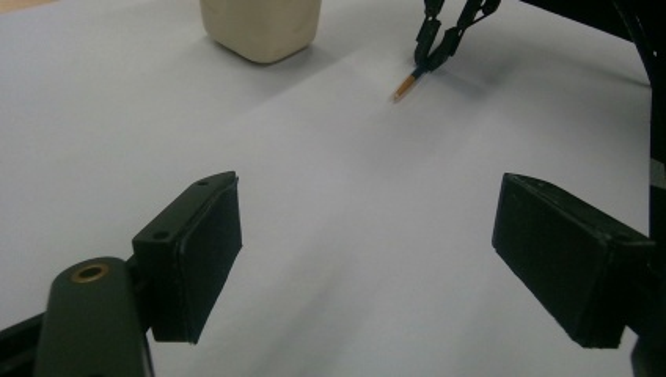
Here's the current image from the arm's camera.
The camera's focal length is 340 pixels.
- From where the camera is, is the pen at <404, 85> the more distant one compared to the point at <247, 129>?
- Yep
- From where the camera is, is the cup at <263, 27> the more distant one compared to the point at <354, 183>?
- Yep
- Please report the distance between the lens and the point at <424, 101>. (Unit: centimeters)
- 29.6 cm
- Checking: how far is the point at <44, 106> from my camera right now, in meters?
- 0.220 m
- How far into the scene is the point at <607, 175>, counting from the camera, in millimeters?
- 271 mm
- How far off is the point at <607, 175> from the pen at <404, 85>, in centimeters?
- 17.8 cm
